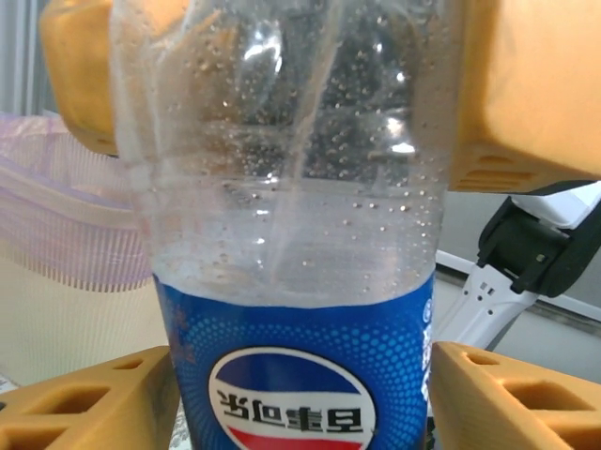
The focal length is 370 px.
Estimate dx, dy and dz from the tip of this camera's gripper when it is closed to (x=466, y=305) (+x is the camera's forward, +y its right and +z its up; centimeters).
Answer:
(32.5, 19.1, -5.6)

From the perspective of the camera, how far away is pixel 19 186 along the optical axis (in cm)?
32.4

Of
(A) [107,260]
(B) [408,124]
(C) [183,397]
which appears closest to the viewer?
(B) [408,124]

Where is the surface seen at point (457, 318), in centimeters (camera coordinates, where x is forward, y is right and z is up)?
(42.4, 18.6, -10.7)

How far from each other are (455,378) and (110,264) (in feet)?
1.176

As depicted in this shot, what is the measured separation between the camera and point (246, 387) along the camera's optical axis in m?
0.061

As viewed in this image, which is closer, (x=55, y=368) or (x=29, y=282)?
(x=29, y=282)

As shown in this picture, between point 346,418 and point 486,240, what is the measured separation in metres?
0.408

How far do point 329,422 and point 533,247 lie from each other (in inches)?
15.73

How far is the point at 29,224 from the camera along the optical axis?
343 millimetres

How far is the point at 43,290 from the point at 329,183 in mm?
424

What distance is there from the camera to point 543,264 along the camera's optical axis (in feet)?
1.216

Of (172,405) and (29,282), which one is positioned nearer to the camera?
(172,405)

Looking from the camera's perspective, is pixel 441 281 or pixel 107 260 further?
pixel 441 281

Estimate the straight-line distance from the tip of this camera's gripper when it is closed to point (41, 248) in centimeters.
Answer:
35.8

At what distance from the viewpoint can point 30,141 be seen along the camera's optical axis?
0.451 metres

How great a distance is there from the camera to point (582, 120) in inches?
1.75

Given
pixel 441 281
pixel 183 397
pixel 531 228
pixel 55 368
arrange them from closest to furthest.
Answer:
1. pixel 183 397
2. pixel 531 228
3. pixel 55 368
4. pixel 441 281

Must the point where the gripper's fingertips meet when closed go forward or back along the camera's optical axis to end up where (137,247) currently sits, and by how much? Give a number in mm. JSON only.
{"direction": "forward", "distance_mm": 270}

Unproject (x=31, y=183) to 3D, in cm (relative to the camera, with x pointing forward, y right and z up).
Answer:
(32.0, -23.2, 3.7)

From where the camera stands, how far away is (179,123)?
5.6 centimetres

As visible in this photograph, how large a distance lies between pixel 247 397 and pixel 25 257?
0.398 metres

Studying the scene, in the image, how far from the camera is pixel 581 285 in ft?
2.658

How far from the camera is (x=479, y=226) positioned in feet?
2.535

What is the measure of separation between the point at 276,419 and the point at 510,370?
0.048 meters

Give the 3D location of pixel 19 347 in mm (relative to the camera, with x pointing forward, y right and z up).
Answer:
(428, -324, -143)

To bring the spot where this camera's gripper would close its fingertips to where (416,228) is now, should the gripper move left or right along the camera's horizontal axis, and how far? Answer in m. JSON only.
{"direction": "right", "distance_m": 0.016}
